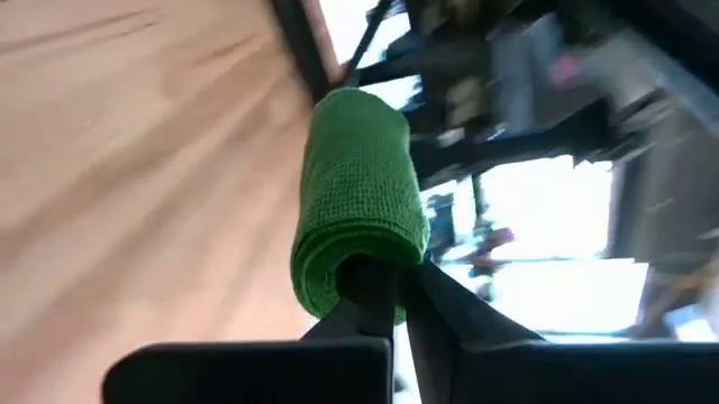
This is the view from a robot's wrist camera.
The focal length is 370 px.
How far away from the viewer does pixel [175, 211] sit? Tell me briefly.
The z-distance from the camera to pixel [175, 211] is 29.6 cm.
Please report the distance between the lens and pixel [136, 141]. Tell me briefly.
The range from the camera to pixel [136, 141] is 26.8 cm.
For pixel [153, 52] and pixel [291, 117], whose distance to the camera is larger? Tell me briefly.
Between pixel [153, 52] and pixel [291, 117], the more distant from the lens is pixel [291, 117].
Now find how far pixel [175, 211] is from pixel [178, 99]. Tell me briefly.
The estimated distance from pixel [175, 211] to pixel [178, 99] is 9.6 cm.
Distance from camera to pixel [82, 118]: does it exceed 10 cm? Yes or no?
Yes
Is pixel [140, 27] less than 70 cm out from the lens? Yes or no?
Yes
